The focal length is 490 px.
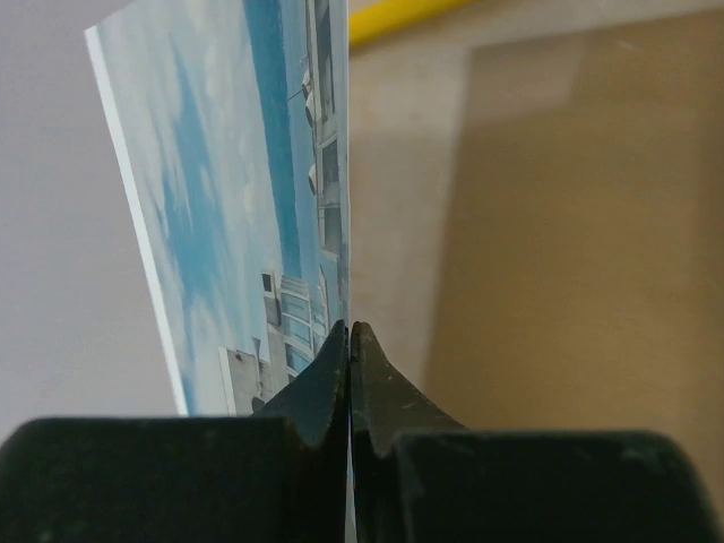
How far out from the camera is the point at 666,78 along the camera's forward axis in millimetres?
264

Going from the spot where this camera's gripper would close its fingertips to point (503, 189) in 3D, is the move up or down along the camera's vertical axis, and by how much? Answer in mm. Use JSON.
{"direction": "up", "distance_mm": 74}

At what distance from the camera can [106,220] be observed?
0.434 metres

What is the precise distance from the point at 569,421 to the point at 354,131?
279mm

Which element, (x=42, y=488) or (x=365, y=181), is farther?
(x=365, y=181)

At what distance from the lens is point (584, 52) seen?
29.4cm

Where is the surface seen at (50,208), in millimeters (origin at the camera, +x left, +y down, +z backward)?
(260, -52, -400)

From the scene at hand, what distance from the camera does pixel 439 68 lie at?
1.190ft

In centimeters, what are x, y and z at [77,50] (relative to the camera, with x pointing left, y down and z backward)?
(23.4, -18.2, -39.3)

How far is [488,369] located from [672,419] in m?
0.110

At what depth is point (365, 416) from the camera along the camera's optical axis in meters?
0.083

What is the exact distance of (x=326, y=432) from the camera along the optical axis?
0.074 meters

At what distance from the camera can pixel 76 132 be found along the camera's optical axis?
0.404 metres

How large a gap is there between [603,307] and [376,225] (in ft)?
0.612

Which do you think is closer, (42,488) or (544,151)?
(42,488)

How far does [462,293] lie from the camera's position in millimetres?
350

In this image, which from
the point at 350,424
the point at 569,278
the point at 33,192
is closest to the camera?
the point at 350,424

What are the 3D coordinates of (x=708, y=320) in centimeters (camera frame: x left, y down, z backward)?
(-17.7, 2.5, -25.0)

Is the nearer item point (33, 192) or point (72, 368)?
point (33, 192)

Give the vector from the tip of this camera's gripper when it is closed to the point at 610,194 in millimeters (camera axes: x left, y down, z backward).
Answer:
(-146, -64, -134)

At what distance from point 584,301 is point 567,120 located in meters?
0.111

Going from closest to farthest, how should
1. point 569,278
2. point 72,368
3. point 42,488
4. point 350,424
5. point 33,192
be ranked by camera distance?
point 42,488, point 350,424, point 569,278, point 33,192, point 72,368

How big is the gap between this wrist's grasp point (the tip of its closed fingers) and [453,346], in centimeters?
22.0

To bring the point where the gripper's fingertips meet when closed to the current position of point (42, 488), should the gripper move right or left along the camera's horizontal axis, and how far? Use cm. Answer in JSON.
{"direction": "left", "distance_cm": 1.8}

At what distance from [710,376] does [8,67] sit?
0.506m

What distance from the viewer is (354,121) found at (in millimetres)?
422

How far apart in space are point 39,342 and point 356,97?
0.344 metres
